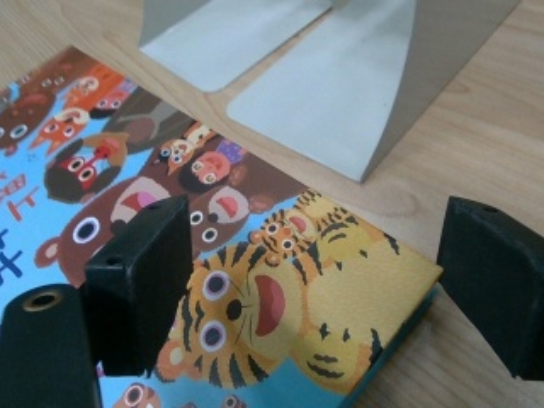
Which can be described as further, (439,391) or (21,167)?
(21,167)

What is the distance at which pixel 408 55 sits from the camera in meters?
0.117

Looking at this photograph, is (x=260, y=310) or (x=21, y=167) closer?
(x=260, y=310)

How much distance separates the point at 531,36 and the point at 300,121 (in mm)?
112

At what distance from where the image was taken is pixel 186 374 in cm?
10.4

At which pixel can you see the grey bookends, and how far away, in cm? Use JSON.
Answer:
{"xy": [318, 68], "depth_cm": 18.6}

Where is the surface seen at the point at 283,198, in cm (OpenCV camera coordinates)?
(0.4, -0.2, 13.7)

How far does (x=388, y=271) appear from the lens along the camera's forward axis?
3.59 inches

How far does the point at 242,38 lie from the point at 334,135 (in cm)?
10.2

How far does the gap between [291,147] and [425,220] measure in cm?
6.3

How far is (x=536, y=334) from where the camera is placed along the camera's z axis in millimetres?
64

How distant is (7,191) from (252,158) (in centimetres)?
11.9

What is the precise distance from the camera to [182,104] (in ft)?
0.648

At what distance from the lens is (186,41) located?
9.13 inches

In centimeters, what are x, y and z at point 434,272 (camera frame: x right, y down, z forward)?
(3.9, 1.7, 8.8)

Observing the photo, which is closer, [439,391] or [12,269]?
[439,391]

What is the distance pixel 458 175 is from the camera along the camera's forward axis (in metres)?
0.133

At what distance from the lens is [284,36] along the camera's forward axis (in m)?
0.209
